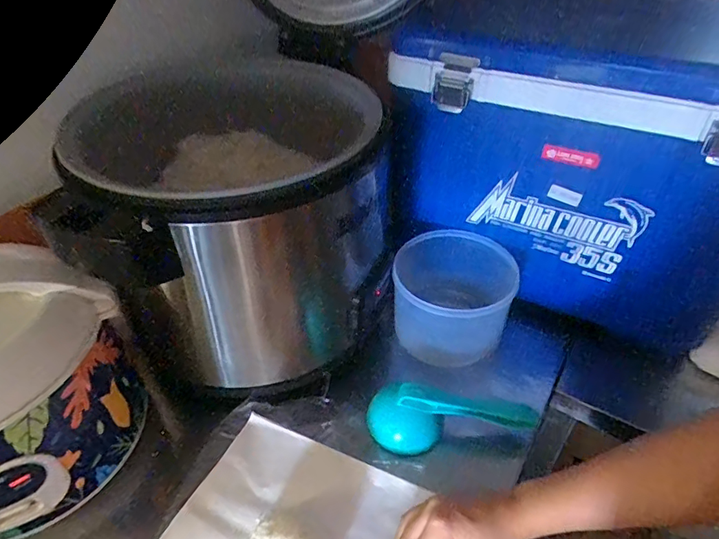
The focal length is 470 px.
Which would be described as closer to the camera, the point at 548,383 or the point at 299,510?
the point at 299,510

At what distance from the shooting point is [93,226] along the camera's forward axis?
469 millimetres

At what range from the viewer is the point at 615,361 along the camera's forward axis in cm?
68.2

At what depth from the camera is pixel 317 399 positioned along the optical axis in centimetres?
61.2

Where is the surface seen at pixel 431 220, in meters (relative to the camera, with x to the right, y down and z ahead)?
(0.105, -0.072, 0.696)

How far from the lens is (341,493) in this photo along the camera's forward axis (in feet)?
1.72

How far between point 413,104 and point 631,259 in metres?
0.34

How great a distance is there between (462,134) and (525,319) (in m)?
0.29

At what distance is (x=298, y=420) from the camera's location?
1.961ft

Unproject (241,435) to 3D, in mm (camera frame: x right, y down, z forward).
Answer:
(-144, 203, 580)

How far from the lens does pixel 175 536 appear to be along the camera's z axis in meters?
0.49

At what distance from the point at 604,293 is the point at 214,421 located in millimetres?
537

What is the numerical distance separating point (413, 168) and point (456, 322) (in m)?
0.22

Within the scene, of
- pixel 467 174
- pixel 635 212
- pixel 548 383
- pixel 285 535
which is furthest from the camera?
pixel 548 383

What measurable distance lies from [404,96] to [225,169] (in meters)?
0.28

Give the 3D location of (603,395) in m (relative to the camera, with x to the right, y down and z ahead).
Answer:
(0.354, 0.184, 0.691)

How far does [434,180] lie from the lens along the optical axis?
0.66m

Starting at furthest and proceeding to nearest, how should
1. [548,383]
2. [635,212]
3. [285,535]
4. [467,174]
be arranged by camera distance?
[548,383]
[467,174]
[635,212]
[285,535]

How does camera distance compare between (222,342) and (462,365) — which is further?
(462,365)

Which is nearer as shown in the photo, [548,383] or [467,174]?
[467,174]

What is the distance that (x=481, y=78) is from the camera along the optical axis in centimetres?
55.1

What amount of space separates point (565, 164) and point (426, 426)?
355 millimetres

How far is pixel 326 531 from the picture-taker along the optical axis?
0.49 meters
